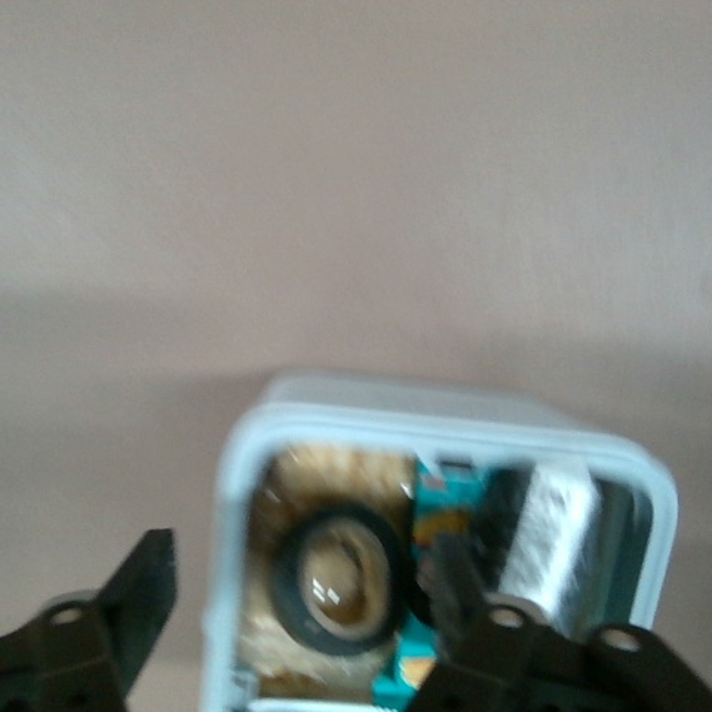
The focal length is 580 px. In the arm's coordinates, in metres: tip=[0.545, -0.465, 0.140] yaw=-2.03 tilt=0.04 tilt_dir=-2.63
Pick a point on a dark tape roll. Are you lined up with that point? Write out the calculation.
Dark tape roll: at (338, 574)
Going straight down, the gripper lands at: (305, 540)
Gap right in the picture ~ 0.011 m
Gap up in the picture ~ -0.013 m
Picture right, in the arm's axes = (cos(yaw), sin(yaw)) = (cos(-2.03), sin(-2.03)) = (-0.443, -0.896)
Picture up, in the arm's axes = (-sin(yaw), cos(yaw)) = (0.896, -0.443)
Move = gap right * picture right + gap up * picture up = 0.011 * (-0.443, -0.896) + (-0.013) * (0.896, -0.443) = (-0.017, -0.004) m
New position = tip + move = (0.545, -0.465) + (-0.017, -0.004) = (0.528, -0.469) m
Distance to move = sqrt((-0.017)**2 + (-0.004)**2) = 0.017 m
Lined up (within 0.02 m)? 0.017 < 0.02, so yes
